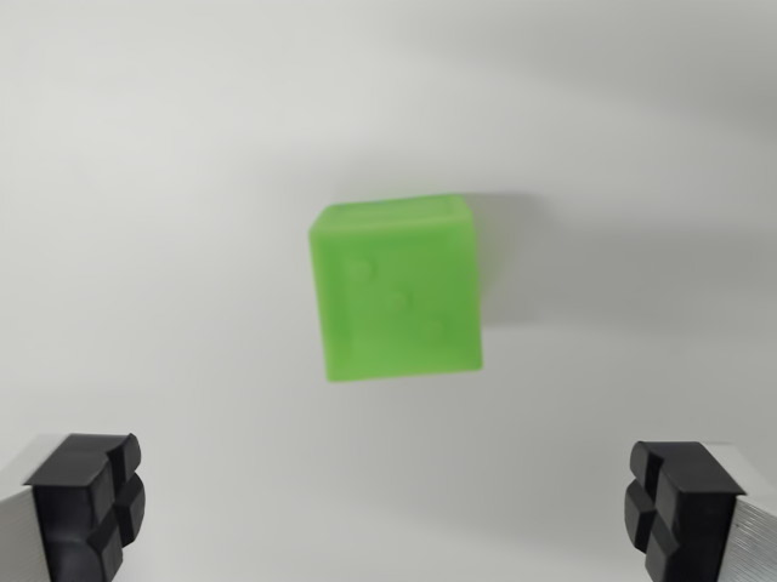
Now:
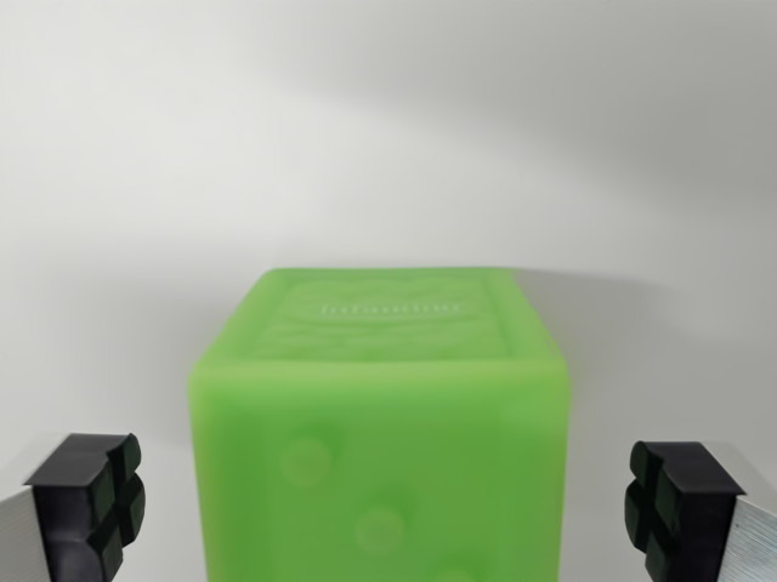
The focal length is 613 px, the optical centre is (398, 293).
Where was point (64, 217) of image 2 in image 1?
[214, 182]
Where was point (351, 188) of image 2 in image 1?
[367, 153]
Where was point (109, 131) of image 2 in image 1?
[237, 133]
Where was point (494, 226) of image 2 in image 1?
[447, 167]
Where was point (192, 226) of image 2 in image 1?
[282, 181]
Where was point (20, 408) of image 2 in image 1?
[191, 295]
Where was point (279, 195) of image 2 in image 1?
[328, 160]
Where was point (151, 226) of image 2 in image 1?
[260, 183]
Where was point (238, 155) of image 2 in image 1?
[305, 140]
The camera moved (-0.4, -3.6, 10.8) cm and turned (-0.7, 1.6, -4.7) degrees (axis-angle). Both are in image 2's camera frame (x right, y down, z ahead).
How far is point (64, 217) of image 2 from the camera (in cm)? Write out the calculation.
In image 1: (214, 182)
Lens distortion: small
Without the rotation = (214, 182) rotated by (0.7, -1.6, 4.7) degrees = (205, 158)
Disparity in x = 205 − 64 = 141 px
Pixels from centre = 205 − 398 = -193 px
Depth = (focal length × move right − pixels from centre × move ahead) / disparity = (613 × (-0.4) − (-193) × 10.8) / 141 = (-245.2 − (-2084.4)) / 141 = 1839.2 / 141 = 13.0 cm
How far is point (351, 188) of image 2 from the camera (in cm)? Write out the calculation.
In image 1: (367, 153)
Lens distortion: small
Without the rotation = (367, 153) rotated by (0.7, -1.6, 4.7) degrees = (362, 142)
Disparity in y = 142 − 188 = -46 px
Pixels from centre = 142 − 293 = -151 px
Depth = (focal length × move down − pixels from centre × move ahead) / disparity = (613 × (-3.6) − (-151) × 10.8) / (-46) = (-2206.8 − (-1630.8)) / (-46) = -576 / (-46) = 12.5 cm
